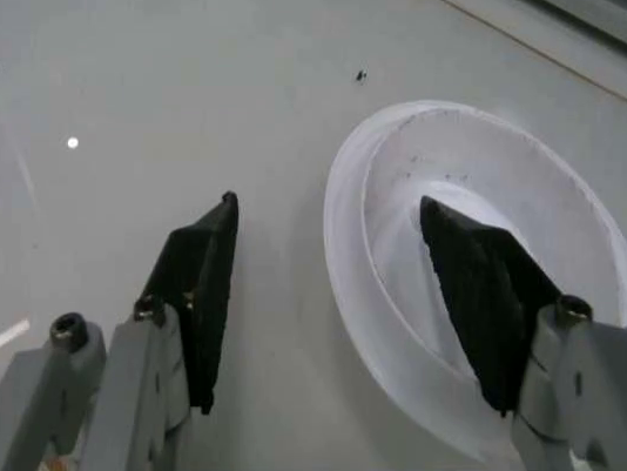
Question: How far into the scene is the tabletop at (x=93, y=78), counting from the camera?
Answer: The camera's distance to the tabletop at (x=93, y=78) comes out to 17 cm.

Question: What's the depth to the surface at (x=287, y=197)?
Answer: Relative to the camera, the surface at (x=287, y=197) sits at a depth of 15 cm.

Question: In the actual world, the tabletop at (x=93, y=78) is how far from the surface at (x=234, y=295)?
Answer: A string stretched from the tabletop at (x=93, y=78) to the surface at (x=234, y=295) would measure 11 cm.

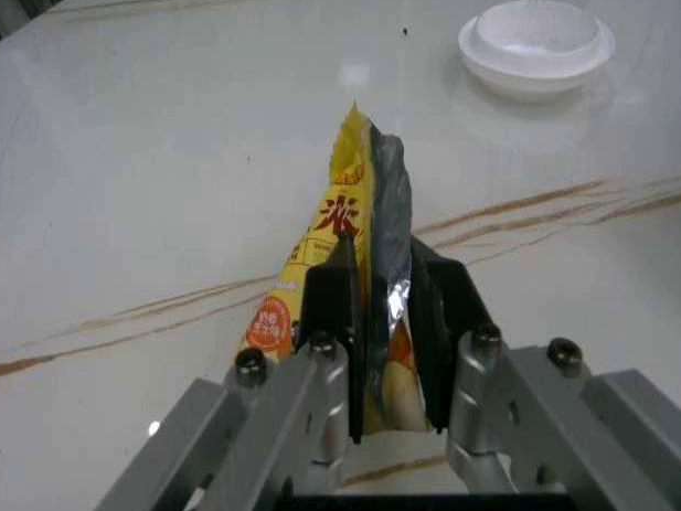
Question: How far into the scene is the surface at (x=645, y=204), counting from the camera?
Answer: The camera's distance to the surface at (x=645, y=204) comes out to 18 cm.

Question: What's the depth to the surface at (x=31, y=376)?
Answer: Relative to the camera, the surface at (x=31, y=376) sits at a depth of 16 cm.

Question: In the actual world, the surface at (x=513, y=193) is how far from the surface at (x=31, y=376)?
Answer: A string stretched from the surface at (x=513, y=193) to the surface at (x=31, y=376) would measure 24 cm.

